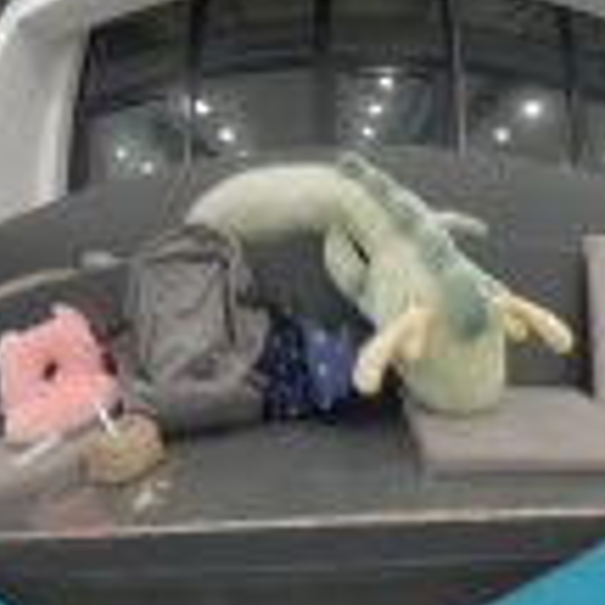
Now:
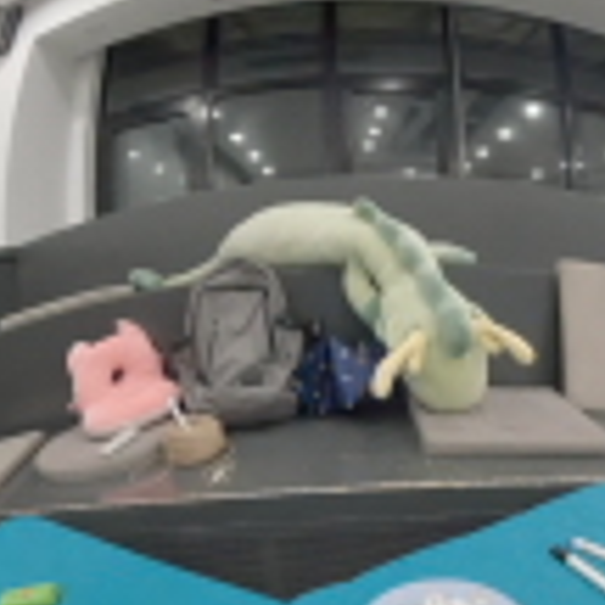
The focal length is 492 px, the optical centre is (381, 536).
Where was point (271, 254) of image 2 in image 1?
[237, 223]
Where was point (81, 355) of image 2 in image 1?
[9, 347]
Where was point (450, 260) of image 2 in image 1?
[458, 228]
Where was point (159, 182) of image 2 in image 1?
[133, 168]
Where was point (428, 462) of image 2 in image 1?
[431, 483]
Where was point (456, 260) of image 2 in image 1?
[464, 229]
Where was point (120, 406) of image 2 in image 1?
[47, 408]
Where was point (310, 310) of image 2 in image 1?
[281, 288]
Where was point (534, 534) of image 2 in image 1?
[600, 601]
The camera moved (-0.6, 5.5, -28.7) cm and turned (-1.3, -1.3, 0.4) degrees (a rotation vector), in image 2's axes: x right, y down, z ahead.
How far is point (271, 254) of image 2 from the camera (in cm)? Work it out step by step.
In image 1: (237, 223)
Lens distortion: too large to triangulate
Depth ≈ 123.7 cm
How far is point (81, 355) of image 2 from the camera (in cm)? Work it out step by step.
In image 1: (9, 347)
Lens distortion: too large to triangulate
Depth ≈ 110.1 cm
